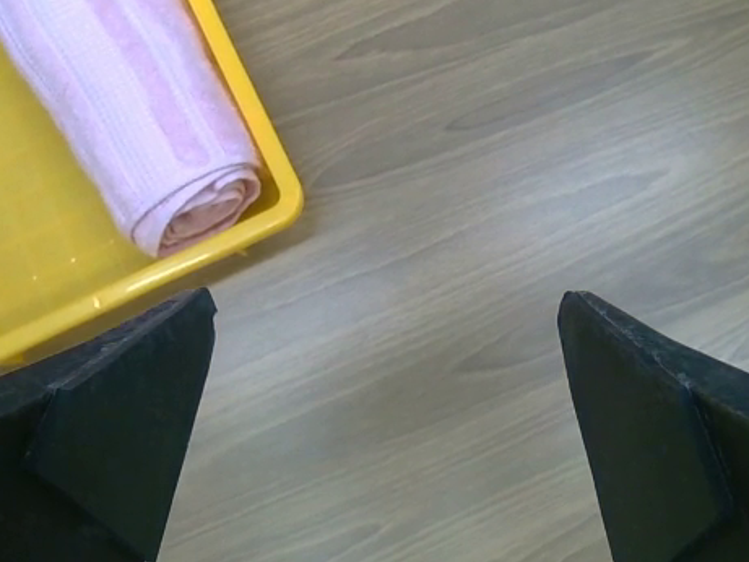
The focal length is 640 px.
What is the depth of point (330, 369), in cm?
39.8
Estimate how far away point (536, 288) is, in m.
0.41
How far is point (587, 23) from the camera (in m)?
0.44
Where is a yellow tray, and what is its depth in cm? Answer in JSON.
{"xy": [10, 260], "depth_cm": 39.5}
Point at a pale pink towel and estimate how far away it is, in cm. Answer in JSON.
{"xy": [83, 5], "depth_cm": 33.9}
